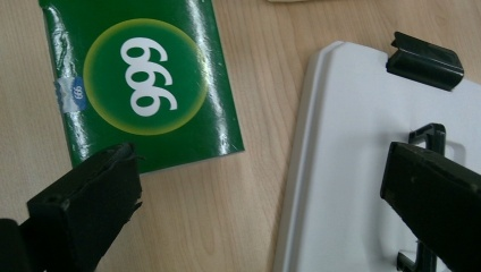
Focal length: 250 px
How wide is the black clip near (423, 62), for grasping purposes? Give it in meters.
around 0.033 m

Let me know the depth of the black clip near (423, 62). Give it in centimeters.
around 19.8 cm

